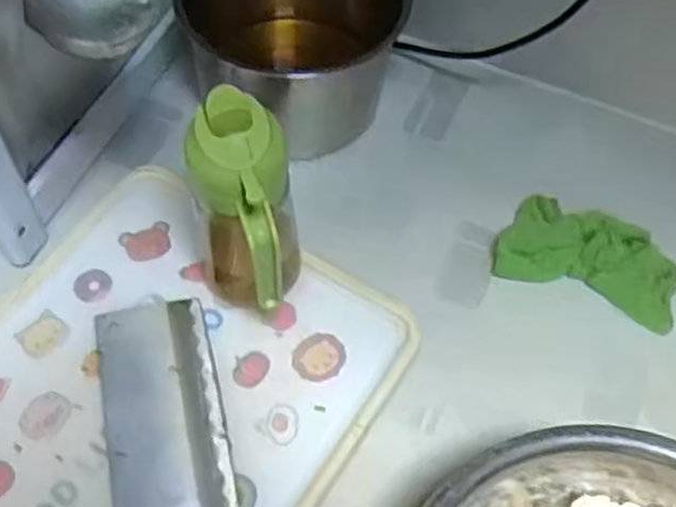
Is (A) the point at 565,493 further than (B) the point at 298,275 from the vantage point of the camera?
No

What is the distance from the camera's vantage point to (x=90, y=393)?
57.3cm

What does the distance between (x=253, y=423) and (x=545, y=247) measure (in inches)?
10.72

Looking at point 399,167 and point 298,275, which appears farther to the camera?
point 399,167

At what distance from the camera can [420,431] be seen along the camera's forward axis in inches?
23.10

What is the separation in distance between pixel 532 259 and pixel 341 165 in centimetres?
18.5

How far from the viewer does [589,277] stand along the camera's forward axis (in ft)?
2.162

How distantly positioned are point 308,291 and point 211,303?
0.251ft

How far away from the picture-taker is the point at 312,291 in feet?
2.033

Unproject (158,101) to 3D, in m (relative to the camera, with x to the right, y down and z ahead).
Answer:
(-0.166, -0.140, 0.732)

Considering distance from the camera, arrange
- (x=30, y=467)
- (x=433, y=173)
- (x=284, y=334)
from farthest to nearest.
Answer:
(x=433, y=173) → (x=284, y=334) → (x=30, y=467)

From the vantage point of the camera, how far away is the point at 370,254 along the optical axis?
0.656m

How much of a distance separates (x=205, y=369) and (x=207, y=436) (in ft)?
0.172

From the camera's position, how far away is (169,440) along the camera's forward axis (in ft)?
1.802

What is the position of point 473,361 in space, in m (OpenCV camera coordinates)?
(0.102, 0.082, 0.615)

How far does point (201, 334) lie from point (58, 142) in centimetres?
20.7

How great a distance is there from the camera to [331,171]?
0.708 m

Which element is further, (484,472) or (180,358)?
(180,358)

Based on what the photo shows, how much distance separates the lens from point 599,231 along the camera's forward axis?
2.123 feet

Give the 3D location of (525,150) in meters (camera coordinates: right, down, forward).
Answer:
(0.168, -0.093, 0.736)

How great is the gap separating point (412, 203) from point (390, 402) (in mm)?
192

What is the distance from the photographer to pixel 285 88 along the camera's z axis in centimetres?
68.2

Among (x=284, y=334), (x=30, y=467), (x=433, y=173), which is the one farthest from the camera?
(x=433, y=173)
